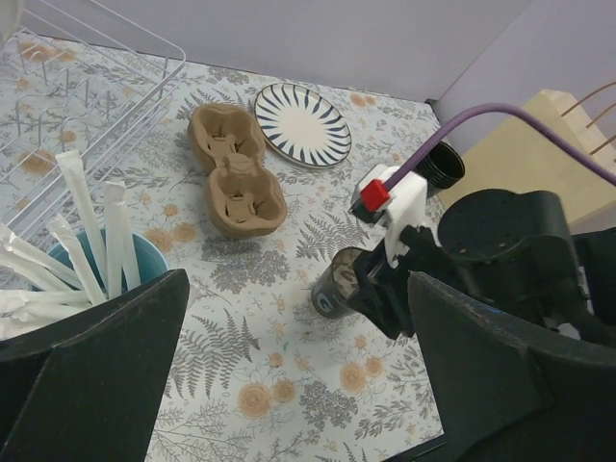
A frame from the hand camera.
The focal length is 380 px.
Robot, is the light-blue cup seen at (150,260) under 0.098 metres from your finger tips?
no
